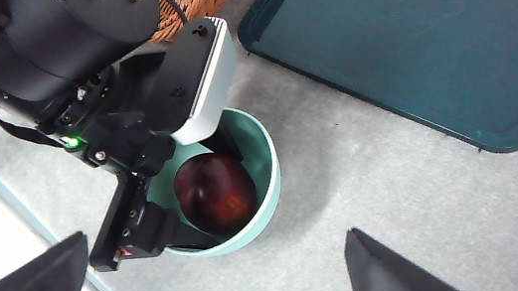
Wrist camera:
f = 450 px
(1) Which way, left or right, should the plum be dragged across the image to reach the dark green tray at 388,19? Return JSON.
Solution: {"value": "right"}
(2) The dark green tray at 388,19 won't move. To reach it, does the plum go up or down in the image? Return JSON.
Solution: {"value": "up"}
